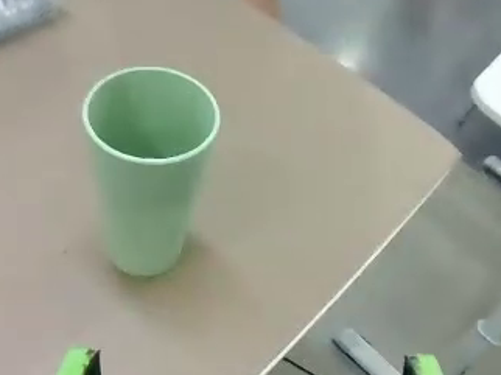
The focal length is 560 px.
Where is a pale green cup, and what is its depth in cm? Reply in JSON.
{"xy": [151, 117], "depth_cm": 40.1}
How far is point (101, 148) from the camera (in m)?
0.33
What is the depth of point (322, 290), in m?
0.47
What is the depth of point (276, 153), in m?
0.56
